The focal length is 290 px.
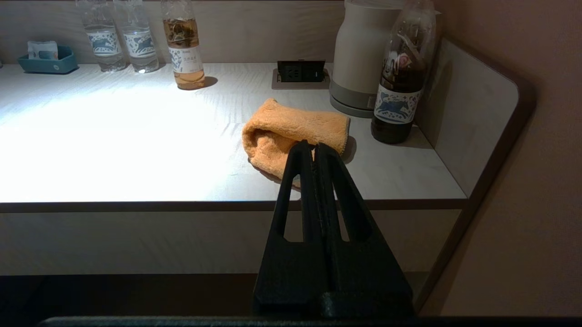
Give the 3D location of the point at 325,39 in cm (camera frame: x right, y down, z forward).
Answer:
(8.9, -32.6, 75.8)

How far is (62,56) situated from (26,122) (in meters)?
0.309

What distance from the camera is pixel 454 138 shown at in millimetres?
412

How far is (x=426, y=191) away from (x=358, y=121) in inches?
7.66

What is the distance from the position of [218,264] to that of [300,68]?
1.541 feet

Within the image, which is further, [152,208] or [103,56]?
[103,56]

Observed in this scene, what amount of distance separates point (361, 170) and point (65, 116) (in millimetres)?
559

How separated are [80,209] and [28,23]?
26.08 inches

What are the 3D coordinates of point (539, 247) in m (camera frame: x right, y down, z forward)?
(0.268, 0.089, 0.313)

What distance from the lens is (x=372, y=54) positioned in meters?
0.483

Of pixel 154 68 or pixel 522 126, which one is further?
pixel 154 68

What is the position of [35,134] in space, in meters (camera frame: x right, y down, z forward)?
(-0.444, -0.054, 0.507)

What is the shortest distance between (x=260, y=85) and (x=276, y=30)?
7.02 inches

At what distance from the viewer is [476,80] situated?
36.2cm

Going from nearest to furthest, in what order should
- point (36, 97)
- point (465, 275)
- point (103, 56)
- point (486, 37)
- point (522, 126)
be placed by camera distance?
1. point (522, 126)
2. point (486, 37)
3. point (465, 275)
4. point (36, 97)
5. point (103, 56)

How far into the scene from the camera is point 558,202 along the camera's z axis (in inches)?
11.35

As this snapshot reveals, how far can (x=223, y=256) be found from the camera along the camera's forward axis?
44.6cm

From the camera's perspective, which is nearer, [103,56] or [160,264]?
[160,264]

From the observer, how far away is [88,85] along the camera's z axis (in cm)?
68.1

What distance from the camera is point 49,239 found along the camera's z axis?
1.363ft

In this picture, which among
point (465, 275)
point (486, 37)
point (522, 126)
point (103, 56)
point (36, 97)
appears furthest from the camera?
point (103, 56)

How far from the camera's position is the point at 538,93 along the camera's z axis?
0.302 m

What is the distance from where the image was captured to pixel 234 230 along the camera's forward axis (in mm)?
410
